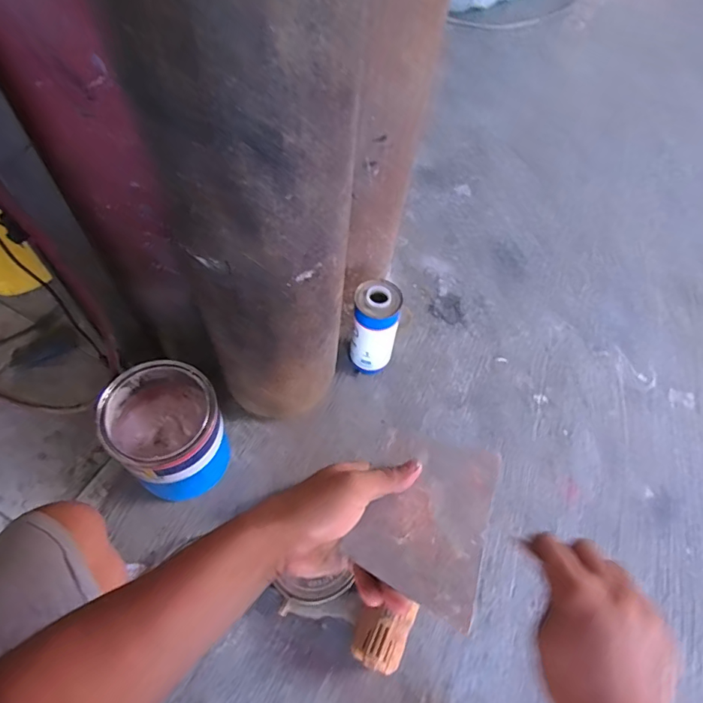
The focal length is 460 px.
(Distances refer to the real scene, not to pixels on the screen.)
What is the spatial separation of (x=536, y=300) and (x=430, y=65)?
640 millimetres

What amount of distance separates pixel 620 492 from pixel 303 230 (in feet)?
2.573

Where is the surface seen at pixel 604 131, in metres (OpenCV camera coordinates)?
(0.824, -0.714, 1.509)

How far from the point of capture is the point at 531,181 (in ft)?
4.379

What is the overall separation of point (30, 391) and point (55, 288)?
1.295 feet

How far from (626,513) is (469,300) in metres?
0.525

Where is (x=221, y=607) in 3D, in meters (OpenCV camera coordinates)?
(-0.093, 0.183, 0.332)

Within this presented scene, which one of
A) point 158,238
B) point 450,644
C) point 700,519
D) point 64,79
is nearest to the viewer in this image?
point 64,79

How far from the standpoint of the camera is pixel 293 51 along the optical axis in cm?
32.0

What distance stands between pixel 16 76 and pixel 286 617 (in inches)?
29.85

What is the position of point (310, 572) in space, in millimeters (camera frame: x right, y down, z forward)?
(-31, 165, 347)

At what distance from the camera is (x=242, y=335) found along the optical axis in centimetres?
64.5

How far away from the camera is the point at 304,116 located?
36.5cm

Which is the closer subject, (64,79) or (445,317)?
(64,79)

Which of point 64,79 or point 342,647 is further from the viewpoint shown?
point 342,647

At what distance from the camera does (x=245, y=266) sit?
502 millimetres

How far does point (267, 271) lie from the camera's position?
1.671ft

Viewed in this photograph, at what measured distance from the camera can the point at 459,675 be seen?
0.705 metres

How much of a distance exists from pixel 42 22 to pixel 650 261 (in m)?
1.287

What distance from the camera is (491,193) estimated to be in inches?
50.59

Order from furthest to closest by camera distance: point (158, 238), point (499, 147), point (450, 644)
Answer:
1. point (499, 147)
2. point (450, 644)
3. point (158, 238)

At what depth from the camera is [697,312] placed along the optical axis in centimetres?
109.8
